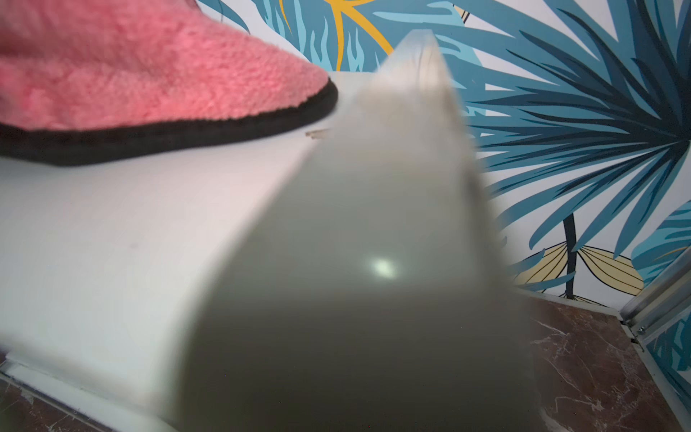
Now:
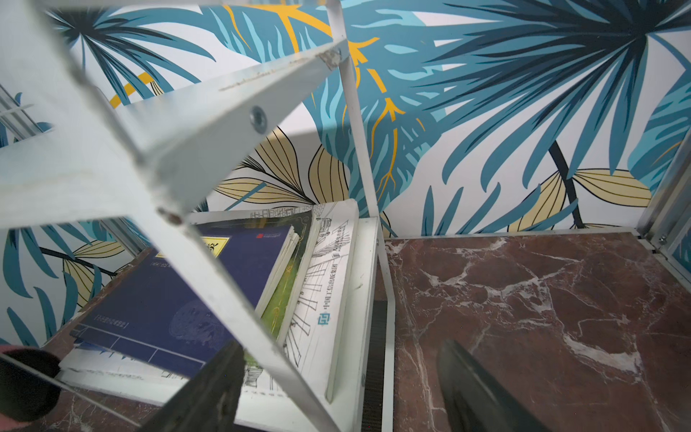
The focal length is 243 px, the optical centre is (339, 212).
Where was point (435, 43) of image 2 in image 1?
[486, 87]
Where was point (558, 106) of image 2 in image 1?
[586, 182]
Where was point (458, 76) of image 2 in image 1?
[498, 125]
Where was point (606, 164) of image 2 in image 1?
[612, 248]
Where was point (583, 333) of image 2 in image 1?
[558, 410]
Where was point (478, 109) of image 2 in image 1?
[508, 163]
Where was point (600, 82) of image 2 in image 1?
[633, 172]
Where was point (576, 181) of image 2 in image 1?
[579, 256]
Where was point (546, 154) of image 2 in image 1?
[560, 224]
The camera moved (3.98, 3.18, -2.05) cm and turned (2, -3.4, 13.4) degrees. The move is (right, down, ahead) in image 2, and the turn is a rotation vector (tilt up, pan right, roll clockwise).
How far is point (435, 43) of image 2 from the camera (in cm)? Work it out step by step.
In image 1: (486, 87)
Lens distortion: small, but non-square pixels can throw off triangulation
Depth by eye ≈ 33.7 cm
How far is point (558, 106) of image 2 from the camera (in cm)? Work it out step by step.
In image 1: (586, 182)
Lens distortion: small, but non-square pixels can throw off triangulation
Depth by eye ≈ 34.8 cm
